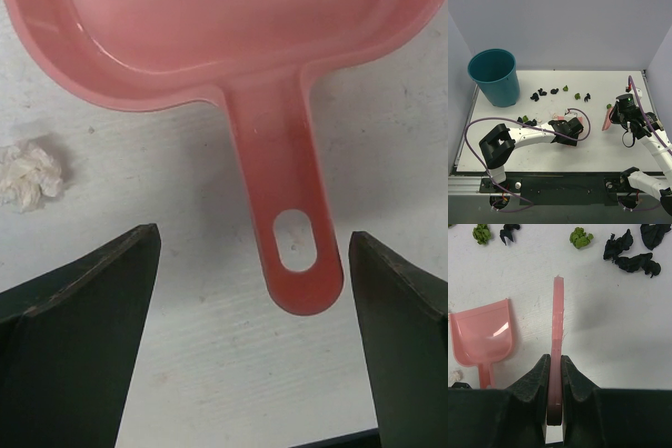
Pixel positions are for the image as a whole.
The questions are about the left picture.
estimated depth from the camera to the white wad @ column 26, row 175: 167mm
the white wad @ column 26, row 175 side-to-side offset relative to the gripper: Left 88mm
